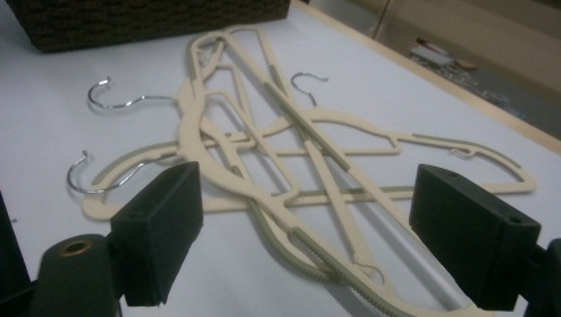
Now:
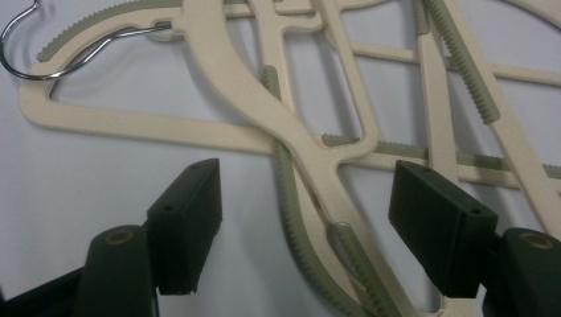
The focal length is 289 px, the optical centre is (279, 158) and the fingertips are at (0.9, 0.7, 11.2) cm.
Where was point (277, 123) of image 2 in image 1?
[244, 188]
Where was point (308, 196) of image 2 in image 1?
[273, 221]
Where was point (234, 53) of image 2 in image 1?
[214, 161]
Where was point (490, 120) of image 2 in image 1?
[346, 170]
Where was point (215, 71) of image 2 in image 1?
[206, 171]
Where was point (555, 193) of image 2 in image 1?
[389, 199]
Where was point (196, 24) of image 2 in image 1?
[188, 151]
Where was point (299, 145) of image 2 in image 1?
[260, 196]
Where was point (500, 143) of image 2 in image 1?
[356, 180]
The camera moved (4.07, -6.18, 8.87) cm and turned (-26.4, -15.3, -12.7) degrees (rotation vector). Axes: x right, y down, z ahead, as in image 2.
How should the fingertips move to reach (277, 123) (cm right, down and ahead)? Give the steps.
Same point in image 1: (244, 188)
Lens distortion: small
With the camera's turn undone = (244, 188) rotated by (26.4, 15.3, 12.7) degrees = (332, 50)
Disparity in y = 50 − 123 = -73 px
Pixels from centre = 50 − 158 = -108 px
Depth = (focal length × move down − pixels from centre × move ahead) ÷ disparity = (289 × (-6.18) − (-108) × 8.87) ÷ (-73) = (-1786.02 − (-957.96)) ÷ (-73) = -828.06 ÷ (-73) = 11.3 cm
Right of the camera = (x − centre x) × depth ÷ focal length = (277 − 279) × 11.3 ÷ 289 = -0.1 cm
Down from the camera = (y − centre y) × depth ÷ focal length = (123 − 158) × 11.3 ÷ 289 = -1.4 cm
From the fingertips = (right, down, depth) − fingertips = (-0.1, -1.4, 11.3) − (0.9, 0.7, 11.2) = (-1.0, -2.1, 0.1) cm
Between the fingers? no
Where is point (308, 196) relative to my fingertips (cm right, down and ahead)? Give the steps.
Same point in image 1: (273, 221)
Lens distortion: small
With the camera's turn undone = (273, 221) rotated by (26.4, 15.3, 12.7) degrees = (354, 92)
Disparity in y = 92 − 196 = -104 px
Pixels from centre = 92 − 158 = -66 px
Depth = (focal length × move down − pixels from centre × move ahead) ÷ disparity = (289 × (-6.18) − (-66) × 8.87) ÷ (-104) = (-1786.02 − (-585.42)) ÷ (-104) = -1200.6 ÷ (-104) = 11.5 cm
Right of the camera = (x − centre x) × depth ÷ focal length = (308 − 279) × 11.5 ÷ 289 = 1.2 cm
Down from the camera = (y − centre y) × depth ÷ focal length = (196 − 158) × 11.5 ÷ 289 = 1.5 cm
From the fingertips = (right, down, depth) − fingertips = (1.2, 1.5, 11.5) − (0.9, 0.7, 11.2) = (0.3, 0.8, 0.3) cm
Between the fingers? yes
